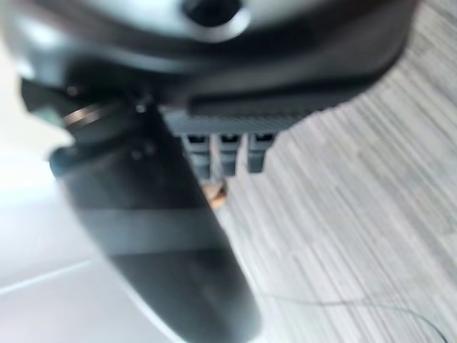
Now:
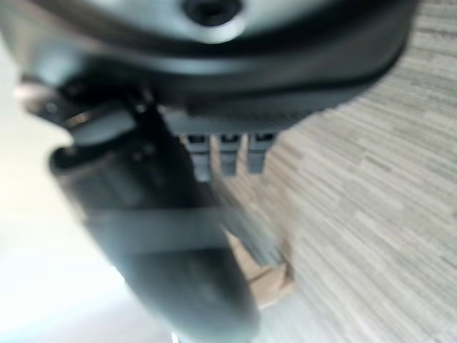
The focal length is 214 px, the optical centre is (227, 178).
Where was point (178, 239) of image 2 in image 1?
on the gripper
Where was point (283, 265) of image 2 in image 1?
[220, 183]
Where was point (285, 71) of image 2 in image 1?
on the gripper
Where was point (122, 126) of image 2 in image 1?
moved
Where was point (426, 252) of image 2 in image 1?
[329, 183]
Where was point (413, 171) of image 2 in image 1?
[345, 113]
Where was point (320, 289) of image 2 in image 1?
[246, 205]
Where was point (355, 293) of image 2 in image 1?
[270, 210]
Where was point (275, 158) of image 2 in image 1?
hidden
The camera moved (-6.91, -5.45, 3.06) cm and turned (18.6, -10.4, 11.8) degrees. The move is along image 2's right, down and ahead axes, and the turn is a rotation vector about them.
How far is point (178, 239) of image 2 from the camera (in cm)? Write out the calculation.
In image 1: it moves with the camera, so can't triangulate
Depth ≈ 7.0 cm
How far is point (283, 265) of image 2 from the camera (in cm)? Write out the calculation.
In image 1: (220, 183)
Lens distortion: small
Without the rotation = (220, 183) rotated by (-18.6, 10.4, -11.8) degrees = (269, 253)
Shift in x = 269 − 283 = -14 px
Pixels from centre = 269 − 227 = 42 px
Depth = (focal length × move right − pixels from centre × move ahead) / shift = (214 × (-6.91) − 42 × 3.06) / (-14) = (-1478.74 − 128.52) / (-14) = -1607.26 / (-14) = 114.8 cm
